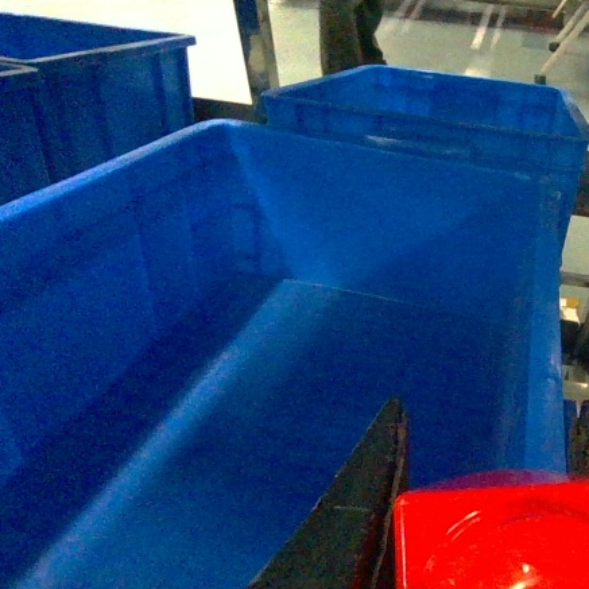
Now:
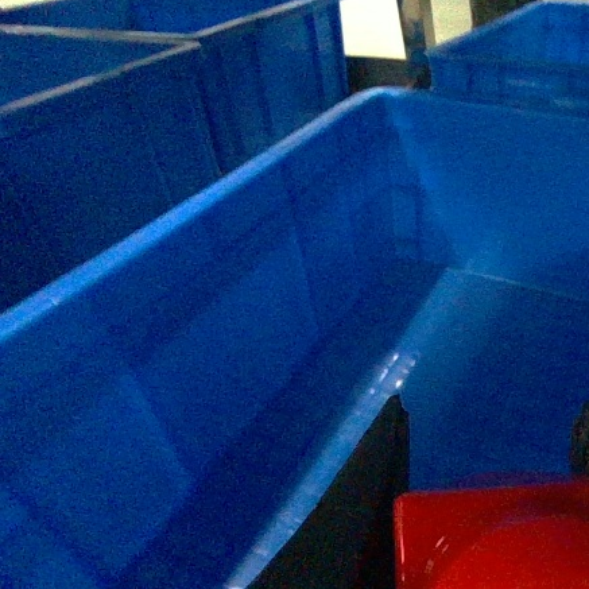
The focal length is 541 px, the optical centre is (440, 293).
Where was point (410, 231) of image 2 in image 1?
[248, 245]
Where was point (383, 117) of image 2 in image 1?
[223, 144]
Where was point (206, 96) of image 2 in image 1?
[43, 120]
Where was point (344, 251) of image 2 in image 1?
[183, 257]
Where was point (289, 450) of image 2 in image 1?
[125, 427]
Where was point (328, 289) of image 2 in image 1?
[167, 289]
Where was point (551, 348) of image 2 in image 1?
[368, 337]
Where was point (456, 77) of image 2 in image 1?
[288, 115]
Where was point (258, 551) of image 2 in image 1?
[92, 506]
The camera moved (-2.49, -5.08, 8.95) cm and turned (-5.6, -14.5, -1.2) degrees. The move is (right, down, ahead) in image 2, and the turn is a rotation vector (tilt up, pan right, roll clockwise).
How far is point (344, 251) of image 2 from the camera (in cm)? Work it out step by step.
Same point in image 1: (183, 257)
Lens distortion: small
Without the rotation = (183, 257) rotated by (5.6, 14.5, 1.2) degrees = (335, 205)
Parallax in y = 205 - 251 = -46 px
Pixels from centre = 205 - 293 = -88 px
Depth = (focal length * move down - pixels from centre * move ahead) / parallax = (541 * (-5.08) - (-88) * 8.95) / (-46) = (-2748.28 - (-787.6)) / (-46) = -1960.68 / (-46) = 42.6 cm
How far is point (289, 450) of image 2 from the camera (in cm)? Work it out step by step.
Same point in image 1: (125, 427)
Lens distortion: small
Without the rotation = (125, 427) rotated by (5.6, 14.5, 1.2) degrees = (290, 357)
Parallax in y = 357 - 450 = -93 px
Pixels from centre = 357 - 293 = 64 px
Depth = (focal length * move down - pixels from centre * move ahead) / parallax = (541 * (-5.08) - 64 * 8.95) / (-93) = (-2748.28 - 572.8) / (-93) = -3321.08 / (-93) = 35.7 cm
